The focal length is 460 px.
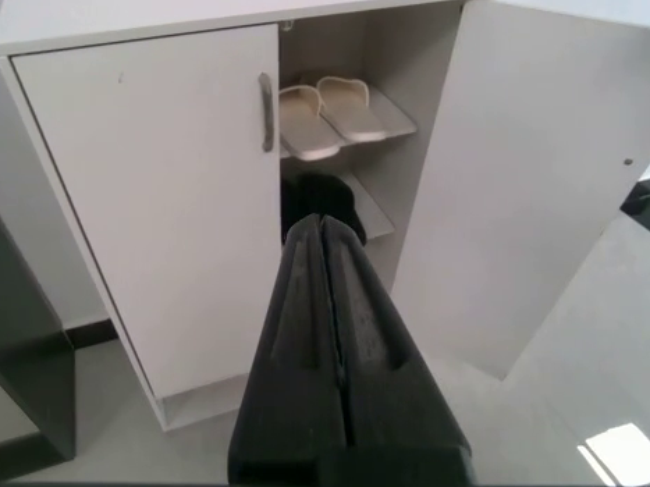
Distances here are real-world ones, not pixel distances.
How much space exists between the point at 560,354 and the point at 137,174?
113.8 centimetres

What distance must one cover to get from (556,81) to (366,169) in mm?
418

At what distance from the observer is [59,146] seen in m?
0.470

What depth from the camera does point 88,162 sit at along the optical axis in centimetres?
49.5

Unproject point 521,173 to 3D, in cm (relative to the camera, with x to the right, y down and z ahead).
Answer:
(28.4, -10.3, 69.0)

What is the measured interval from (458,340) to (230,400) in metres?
0.522

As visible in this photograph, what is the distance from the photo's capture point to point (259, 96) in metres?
0.532

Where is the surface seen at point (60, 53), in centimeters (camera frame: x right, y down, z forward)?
(-25.4, -18.3, 41.5)

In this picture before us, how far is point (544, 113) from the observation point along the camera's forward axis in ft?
2.071

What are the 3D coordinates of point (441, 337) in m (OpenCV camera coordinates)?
(0.239, 0.194, 0.959)

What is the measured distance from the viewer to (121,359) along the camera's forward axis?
1066 mm

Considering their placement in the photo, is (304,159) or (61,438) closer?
(304,159)

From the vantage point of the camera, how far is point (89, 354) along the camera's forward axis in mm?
1068

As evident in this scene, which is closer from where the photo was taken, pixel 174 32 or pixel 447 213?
pixel 174 32

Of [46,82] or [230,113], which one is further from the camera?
[230,113]

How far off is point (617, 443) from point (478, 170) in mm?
789

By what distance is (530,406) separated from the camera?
3.623ft

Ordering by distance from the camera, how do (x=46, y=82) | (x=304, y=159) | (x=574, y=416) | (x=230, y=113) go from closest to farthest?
(x=46, y=82) → (x=230, y=113) → (x=304, y=159) → (x=574, y=416)

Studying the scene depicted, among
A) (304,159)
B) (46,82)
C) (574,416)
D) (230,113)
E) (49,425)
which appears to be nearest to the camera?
(46,82)

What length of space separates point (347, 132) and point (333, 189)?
230 mm

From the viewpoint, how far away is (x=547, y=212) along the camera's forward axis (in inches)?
27.58

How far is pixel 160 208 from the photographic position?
0.575m

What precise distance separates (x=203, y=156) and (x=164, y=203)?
8.3 centimetres
